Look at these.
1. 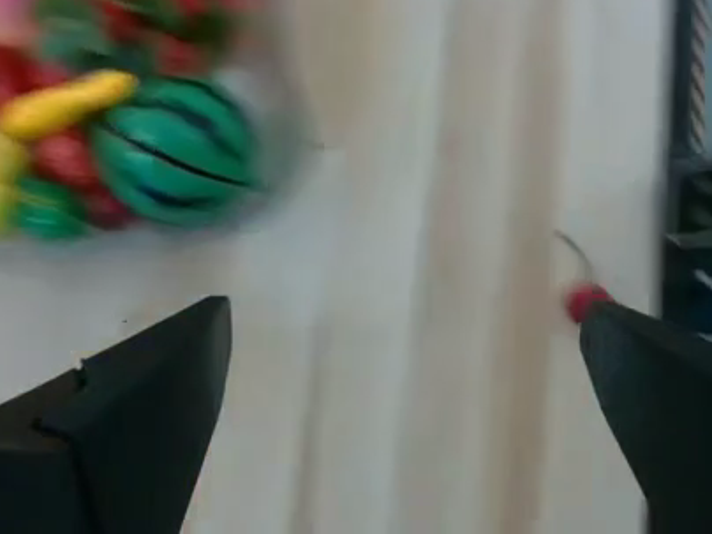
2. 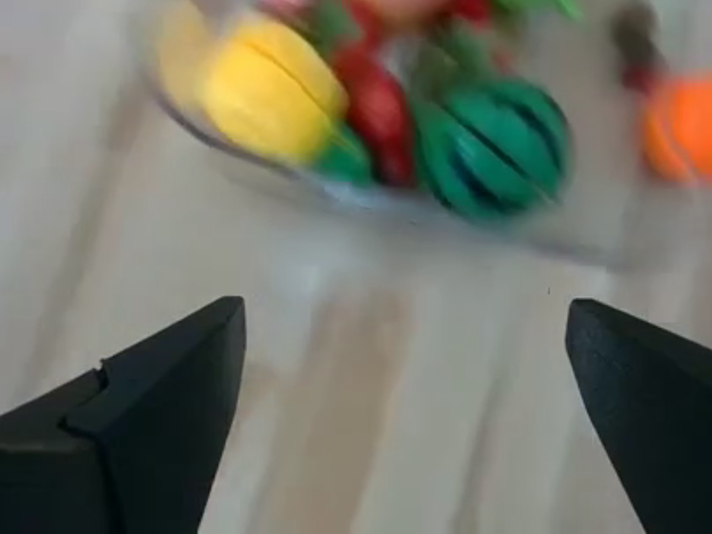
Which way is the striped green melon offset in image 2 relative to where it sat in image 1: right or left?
right
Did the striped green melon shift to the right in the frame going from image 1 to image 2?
yes
